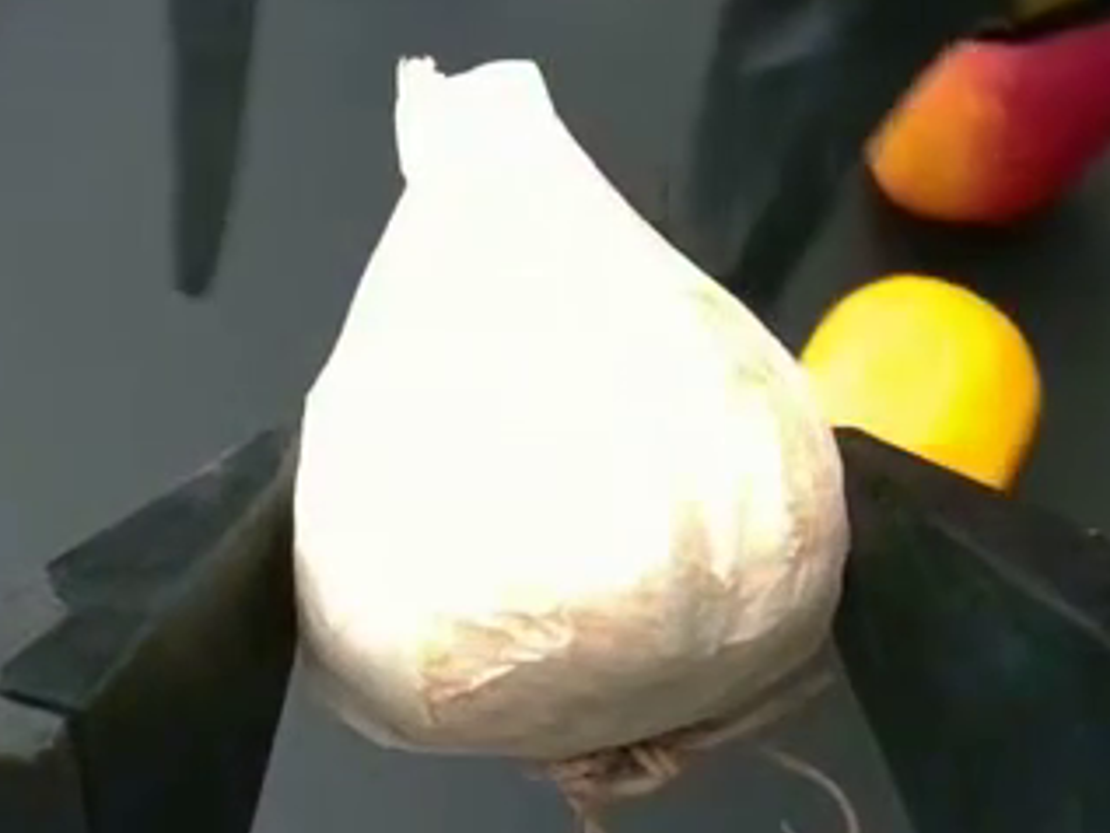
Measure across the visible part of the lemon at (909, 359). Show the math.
Physical size ≈ 5.1 cm
Endpoints: (820, 324), (1038, 411)
Size in pixels = √((1038 − 820)² + (411 − 324)²) = 235 px
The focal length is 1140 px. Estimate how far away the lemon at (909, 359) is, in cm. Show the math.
Distance from the camera = focal length × physical size / size in pixels = 1140 × 5.1 / 235 = 24.7 cm
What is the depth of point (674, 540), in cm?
8.2
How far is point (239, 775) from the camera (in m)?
0.085
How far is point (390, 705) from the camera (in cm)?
8.5
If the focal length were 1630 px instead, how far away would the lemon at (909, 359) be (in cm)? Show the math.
Distance from the camera = focal length × physical size / size in pixels = 1630 × 5.1 / 235 = 35.4 cm
